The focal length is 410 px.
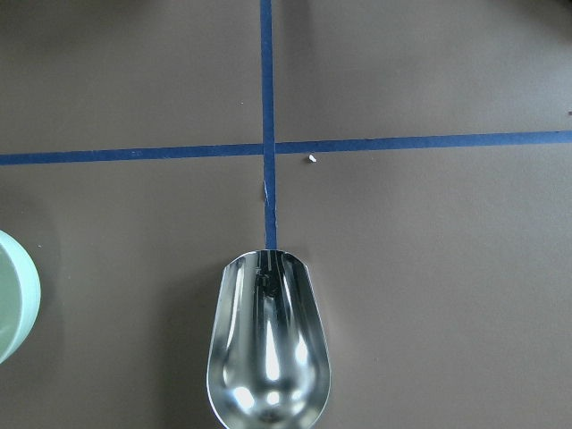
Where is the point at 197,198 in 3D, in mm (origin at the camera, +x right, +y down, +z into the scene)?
(-81, -13, 369)

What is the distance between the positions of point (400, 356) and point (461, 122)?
0.208m

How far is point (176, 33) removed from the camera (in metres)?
0.373

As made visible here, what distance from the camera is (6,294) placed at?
0.368 metres

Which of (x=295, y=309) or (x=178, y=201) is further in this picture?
(x=178, y=201)

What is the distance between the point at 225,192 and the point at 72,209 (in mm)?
142

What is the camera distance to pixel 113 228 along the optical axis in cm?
37.4

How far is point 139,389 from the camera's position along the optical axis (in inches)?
14.51

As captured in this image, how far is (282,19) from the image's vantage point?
0.368 meters

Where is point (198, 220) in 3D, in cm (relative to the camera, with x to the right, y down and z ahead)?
(-7.9, 0.6, 36.9)

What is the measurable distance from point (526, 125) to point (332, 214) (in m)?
0.182

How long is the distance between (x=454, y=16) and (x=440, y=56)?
3.7 cm

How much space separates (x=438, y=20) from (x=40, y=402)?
0.491 metres

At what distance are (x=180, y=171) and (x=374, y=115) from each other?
179 millimetres

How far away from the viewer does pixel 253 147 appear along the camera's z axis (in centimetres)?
36.7

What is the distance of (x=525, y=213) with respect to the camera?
0.351m

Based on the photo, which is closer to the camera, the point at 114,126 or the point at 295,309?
the point at 295,309

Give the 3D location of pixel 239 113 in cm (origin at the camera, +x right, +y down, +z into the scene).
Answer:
(-4.2, -8.8, 36.8)

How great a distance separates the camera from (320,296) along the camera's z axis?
0.361 m

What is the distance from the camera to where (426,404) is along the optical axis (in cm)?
35.3
